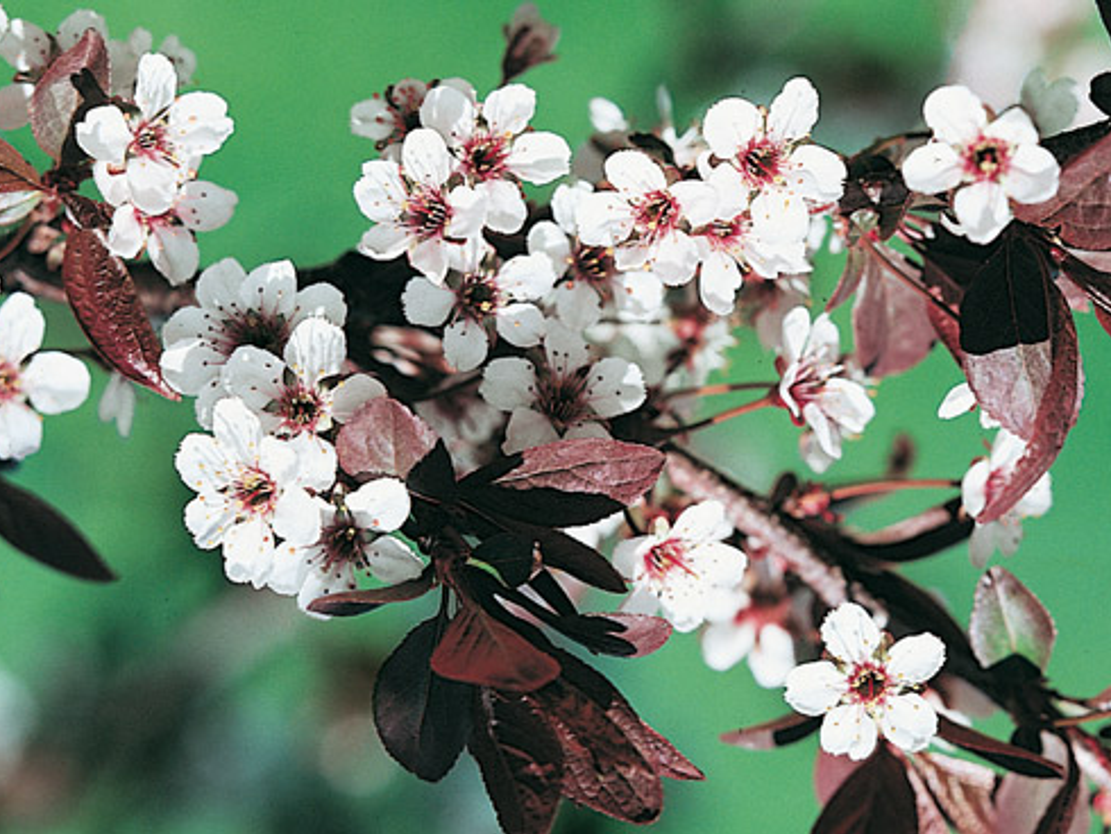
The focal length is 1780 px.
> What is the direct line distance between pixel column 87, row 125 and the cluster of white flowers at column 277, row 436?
0.044 meters
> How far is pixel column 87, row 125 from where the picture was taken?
0.215 meters
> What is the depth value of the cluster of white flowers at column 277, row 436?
0.216 meters
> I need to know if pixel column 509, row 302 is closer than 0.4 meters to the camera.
yes
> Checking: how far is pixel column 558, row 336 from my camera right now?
0.237 meters
